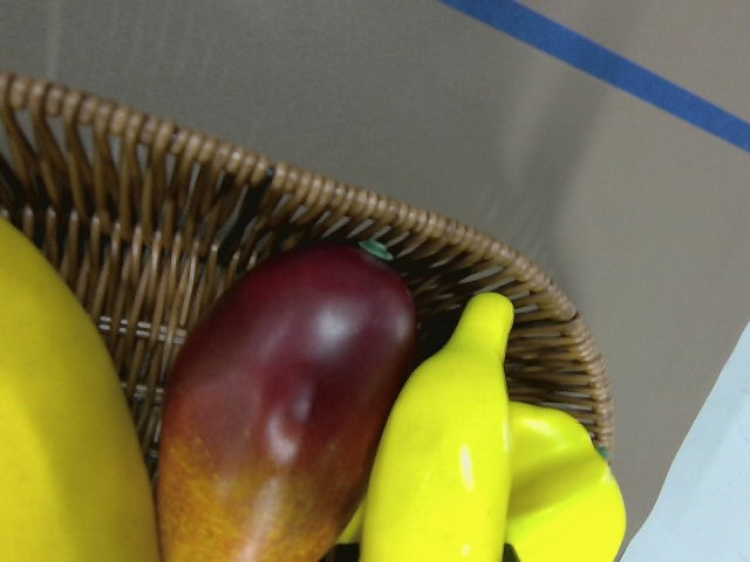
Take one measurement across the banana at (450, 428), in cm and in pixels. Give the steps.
True span ~ 3.1 cm
Edges: (387, 424), (508, 433)
Apparent span = sqrt((508 - 387)**2 + (433 - 424)**2) = 121 px
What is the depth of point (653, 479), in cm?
29.1
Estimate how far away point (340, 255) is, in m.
0.16
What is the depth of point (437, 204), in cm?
20.5
